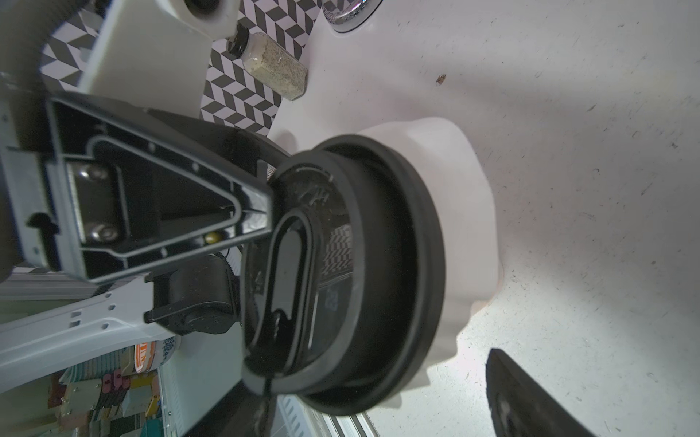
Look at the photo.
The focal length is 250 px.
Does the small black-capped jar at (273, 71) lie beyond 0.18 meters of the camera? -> yes
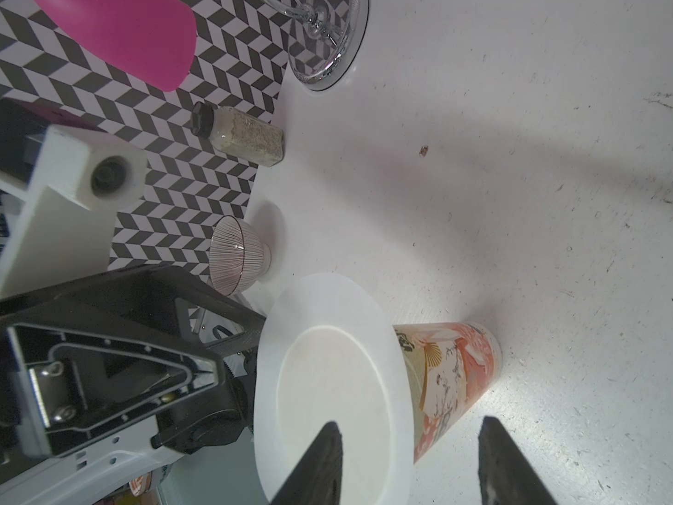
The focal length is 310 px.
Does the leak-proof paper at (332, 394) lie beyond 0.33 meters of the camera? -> no
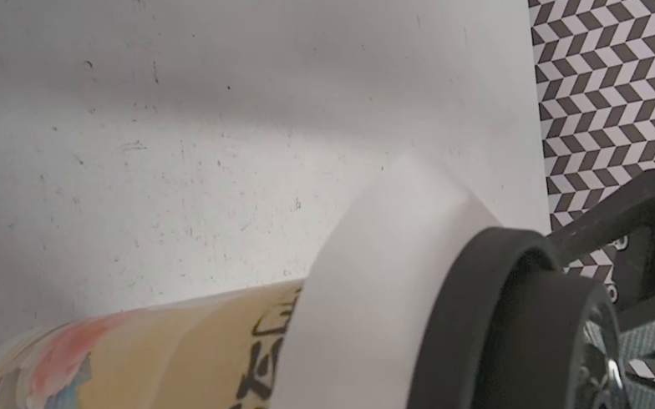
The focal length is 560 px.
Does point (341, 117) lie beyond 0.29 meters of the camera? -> yes
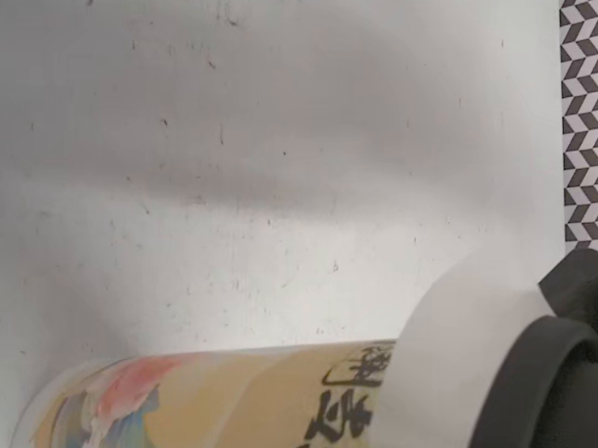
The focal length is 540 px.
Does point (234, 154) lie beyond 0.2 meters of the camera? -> yes
